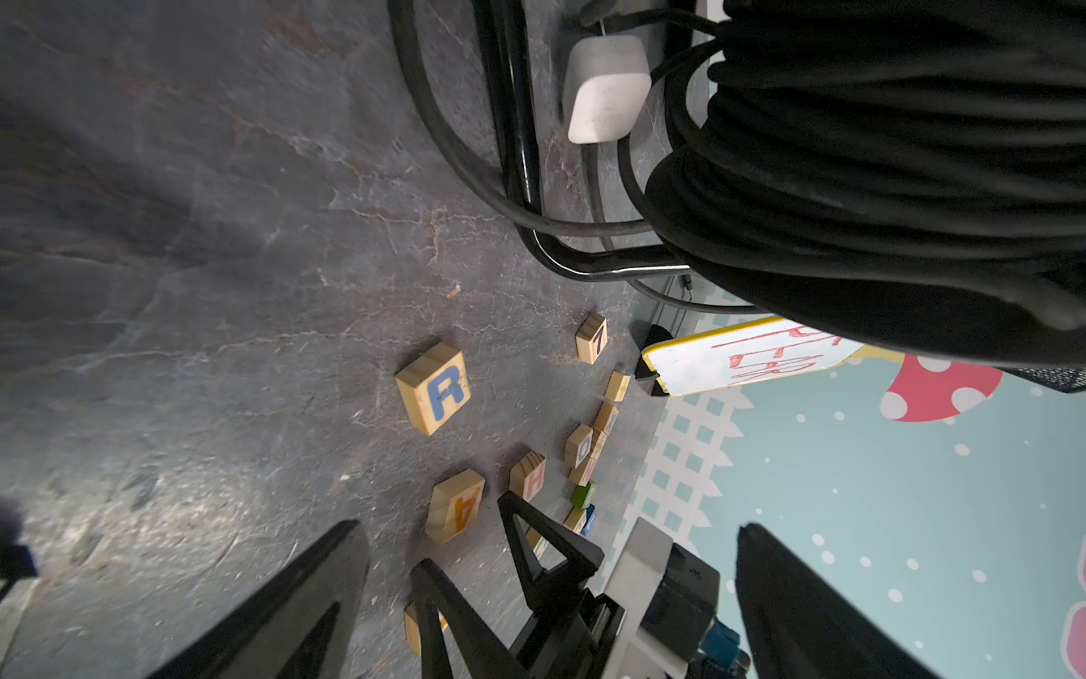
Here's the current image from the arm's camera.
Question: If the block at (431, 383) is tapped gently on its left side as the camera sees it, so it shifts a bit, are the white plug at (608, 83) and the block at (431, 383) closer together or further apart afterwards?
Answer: Closer together.

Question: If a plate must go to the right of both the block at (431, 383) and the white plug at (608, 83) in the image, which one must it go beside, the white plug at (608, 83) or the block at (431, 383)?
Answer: The white plug.

